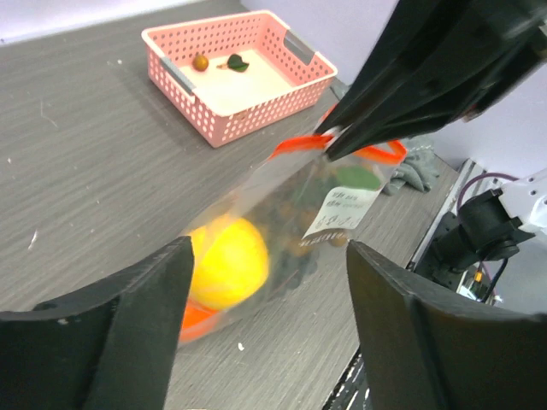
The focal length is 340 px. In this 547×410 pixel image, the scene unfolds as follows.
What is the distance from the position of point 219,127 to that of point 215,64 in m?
0.23

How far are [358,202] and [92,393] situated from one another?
0.23m

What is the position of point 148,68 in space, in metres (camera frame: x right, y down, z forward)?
(-0.225, -0.248, 0.598)

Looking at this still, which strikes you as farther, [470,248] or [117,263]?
[470,248]

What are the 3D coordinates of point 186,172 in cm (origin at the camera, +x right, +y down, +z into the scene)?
(-12.9, -5.0, 50.1)

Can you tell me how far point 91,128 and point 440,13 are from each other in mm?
485

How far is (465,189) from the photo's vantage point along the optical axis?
1.905 ft

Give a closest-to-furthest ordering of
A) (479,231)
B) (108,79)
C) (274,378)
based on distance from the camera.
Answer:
(274,378)
(479,231)
(108,79)

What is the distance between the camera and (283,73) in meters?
0.71

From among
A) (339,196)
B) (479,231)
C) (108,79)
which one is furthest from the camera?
(108,79)

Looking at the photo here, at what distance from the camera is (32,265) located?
368 mm

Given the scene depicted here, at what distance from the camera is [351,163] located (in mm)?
241

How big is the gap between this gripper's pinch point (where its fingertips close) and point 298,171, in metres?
0.09

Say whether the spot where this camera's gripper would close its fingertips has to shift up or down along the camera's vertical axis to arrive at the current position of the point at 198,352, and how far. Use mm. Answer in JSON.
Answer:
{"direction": "down", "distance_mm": 146}

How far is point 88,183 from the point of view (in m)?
0.44

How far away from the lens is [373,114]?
189 mm

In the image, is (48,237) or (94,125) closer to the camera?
(48,237)

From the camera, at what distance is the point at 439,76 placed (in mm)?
157

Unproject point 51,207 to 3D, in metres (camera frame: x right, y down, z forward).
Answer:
(-0.274, 0.001, 0.410)

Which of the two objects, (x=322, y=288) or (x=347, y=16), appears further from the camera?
(x=347, y=16)

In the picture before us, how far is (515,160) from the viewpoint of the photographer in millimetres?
701

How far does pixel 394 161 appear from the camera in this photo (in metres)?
0.25

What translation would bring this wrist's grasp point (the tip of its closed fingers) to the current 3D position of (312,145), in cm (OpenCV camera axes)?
(2.7, -5.6, 6.7)

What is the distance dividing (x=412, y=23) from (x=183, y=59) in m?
0.54

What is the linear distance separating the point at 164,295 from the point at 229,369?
30.2cm

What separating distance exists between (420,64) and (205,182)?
37.3 cm

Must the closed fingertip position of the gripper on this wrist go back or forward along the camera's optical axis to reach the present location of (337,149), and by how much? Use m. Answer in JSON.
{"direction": "forward", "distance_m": 0.062}
